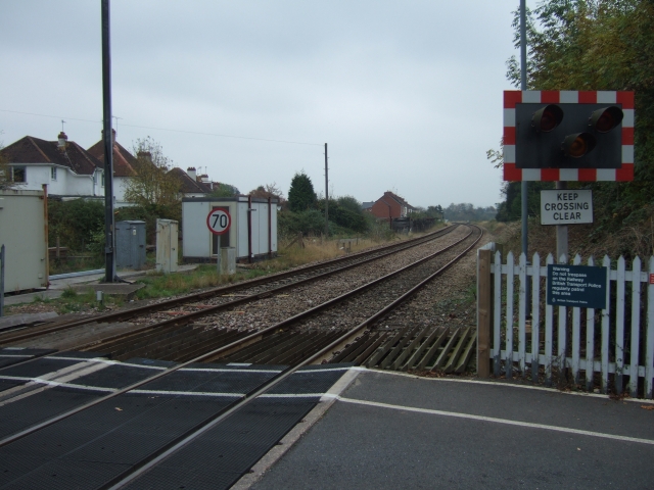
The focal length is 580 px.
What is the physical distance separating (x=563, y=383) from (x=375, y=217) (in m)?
58.5

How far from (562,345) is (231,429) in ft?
10.3

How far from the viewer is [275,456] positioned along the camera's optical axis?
3920 mm

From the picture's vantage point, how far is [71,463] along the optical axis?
3.85 meters

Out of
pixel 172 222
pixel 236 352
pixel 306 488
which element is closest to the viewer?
pixel 306 488

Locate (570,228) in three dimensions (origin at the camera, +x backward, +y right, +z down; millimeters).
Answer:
(-13859, 5813, -402)

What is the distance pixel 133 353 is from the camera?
7.31 metres

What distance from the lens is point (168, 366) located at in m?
6.61

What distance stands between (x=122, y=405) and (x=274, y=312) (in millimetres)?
6234

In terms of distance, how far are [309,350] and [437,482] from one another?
13.8 feet

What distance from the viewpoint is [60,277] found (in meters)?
17.0

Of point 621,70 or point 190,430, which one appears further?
point 621,70

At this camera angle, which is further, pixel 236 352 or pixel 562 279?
pixel 236 352

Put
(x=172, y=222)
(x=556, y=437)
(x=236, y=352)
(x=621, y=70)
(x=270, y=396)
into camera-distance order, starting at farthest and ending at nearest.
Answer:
(x=172, y=222), (x=621, y=70), (x=236, y=352), (x=270, y=396), (x=556, y=437)

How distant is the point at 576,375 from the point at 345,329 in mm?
4553

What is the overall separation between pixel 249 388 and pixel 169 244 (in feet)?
43.2

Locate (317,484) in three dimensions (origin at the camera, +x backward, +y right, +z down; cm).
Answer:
(-356, -6, 147)

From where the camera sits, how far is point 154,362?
22.2ft

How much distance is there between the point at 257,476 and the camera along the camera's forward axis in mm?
3650

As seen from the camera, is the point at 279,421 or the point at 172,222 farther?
the point at 172,222

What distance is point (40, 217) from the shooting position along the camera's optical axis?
1324 centimetres

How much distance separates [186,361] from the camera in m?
6.93

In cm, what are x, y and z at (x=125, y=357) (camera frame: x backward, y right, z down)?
(-707, -246, 137)
